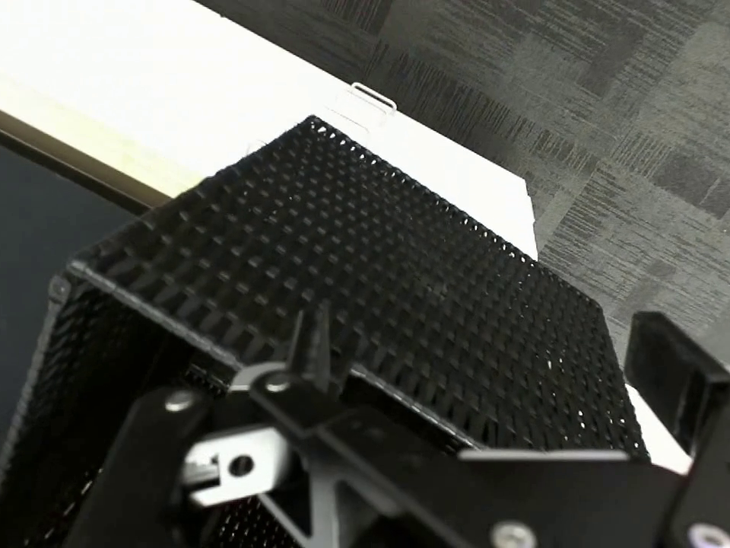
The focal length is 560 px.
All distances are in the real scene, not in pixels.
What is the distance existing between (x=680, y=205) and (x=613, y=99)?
1.012 ft

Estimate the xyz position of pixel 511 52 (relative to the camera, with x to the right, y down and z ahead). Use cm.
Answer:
(33.3, -50.4, 126.4)

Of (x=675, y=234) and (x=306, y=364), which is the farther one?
(x=675, y=234)

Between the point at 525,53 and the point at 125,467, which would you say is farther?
the point at 525,53

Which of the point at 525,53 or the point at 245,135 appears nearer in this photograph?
the point at 245,135

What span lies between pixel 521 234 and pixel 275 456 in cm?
88.5

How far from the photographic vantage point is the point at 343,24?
4.297ft

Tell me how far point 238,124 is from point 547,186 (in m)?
0.837

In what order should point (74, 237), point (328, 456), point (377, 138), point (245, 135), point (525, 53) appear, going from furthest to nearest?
point (525, 53), point (377, 138), point (245, 135), point (74, 237), point (328, 456)

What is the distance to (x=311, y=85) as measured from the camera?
114.6 cm

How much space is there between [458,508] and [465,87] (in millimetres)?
1349

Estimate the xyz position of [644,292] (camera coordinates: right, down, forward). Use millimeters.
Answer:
(720, 48, 1424)

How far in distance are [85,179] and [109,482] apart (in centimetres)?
59.6

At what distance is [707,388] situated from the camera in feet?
0.408

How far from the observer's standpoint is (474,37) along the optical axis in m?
1.266

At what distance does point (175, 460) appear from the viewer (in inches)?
3.65

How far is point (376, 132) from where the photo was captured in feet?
3.518

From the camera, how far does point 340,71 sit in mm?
1356

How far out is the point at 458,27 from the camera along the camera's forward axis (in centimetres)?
126.3

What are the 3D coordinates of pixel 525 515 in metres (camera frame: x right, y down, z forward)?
(0.021, 0.032, 0.073)

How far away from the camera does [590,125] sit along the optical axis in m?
1.298

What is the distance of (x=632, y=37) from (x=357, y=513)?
136.5 centimetres

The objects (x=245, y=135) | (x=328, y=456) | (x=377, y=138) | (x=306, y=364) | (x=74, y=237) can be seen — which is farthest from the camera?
(x=377, y=138)
